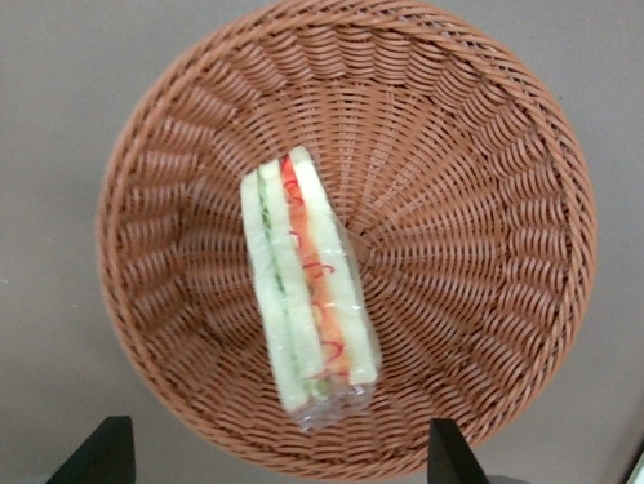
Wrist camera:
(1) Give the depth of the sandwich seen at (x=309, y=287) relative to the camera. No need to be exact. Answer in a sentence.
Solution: It's roughly 0.26 m from the lens.
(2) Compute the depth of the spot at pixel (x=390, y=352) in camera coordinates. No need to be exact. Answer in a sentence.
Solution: Its depth is about 0.35 m.
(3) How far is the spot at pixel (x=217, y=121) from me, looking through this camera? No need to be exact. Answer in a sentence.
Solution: It's roughly 0.32 m from the lens.
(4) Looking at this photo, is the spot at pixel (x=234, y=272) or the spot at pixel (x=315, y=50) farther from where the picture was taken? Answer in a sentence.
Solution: The spot at pixel (x=234, y=272) lies farther out.
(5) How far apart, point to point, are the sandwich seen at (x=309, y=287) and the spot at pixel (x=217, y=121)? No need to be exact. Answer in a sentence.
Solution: I get 0.13 m.
